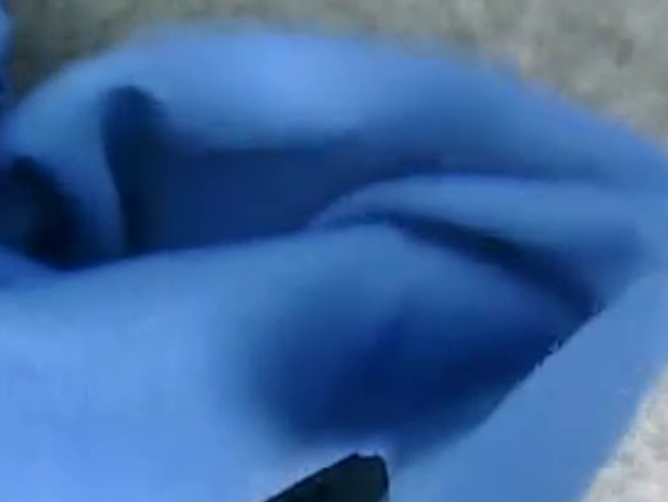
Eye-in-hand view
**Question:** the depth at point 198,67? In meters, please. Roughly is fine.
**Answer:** 0.11

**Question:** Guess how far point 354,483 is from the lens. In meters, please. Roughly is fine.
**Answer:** 0.12

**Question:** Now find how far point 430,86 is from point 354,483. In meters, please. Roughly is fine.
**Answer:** 0.04

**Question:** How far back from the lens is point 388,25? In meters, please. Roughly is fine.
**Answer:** 0.12

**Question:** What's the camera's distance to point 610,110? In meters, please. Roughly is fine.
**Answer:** 0.12

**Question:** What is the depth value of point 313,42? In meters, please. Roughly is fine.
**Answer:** 0.11

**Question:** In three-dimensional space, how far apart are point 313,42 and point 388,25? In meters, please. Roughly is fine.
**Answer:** 0.01

